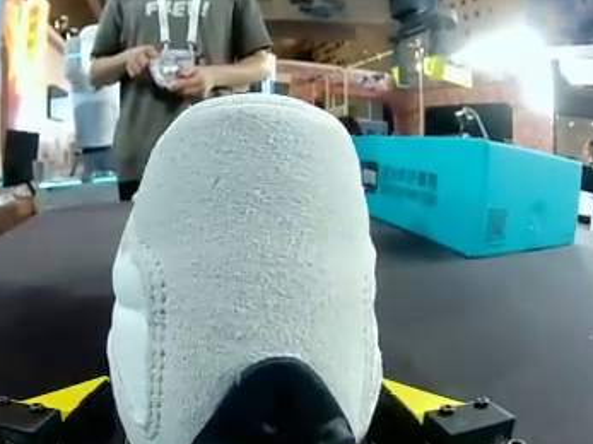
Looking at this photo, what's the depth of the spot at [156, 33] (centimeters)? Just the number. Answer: 84.3
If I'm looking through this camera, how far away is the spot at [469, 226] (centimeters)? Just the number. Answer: 40.5
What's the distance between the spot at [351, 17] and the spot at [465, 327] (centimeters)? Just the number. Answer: 647.9
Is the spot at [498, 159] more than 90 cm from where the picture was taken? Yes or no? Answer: No
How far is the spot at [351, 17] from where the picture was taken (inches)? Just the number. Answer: 217.4
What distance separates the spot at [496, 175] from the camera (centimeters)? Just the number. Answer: 38.5
